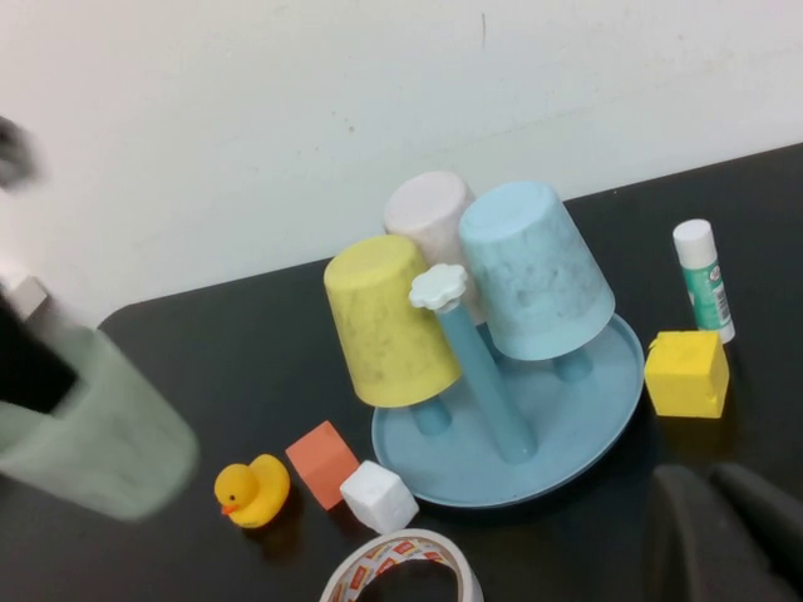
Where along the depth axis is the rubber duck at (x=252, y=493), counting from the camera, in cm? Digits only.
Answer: 46
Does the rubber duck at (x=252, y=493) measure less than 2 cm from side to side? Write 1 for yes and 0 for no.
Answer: 0
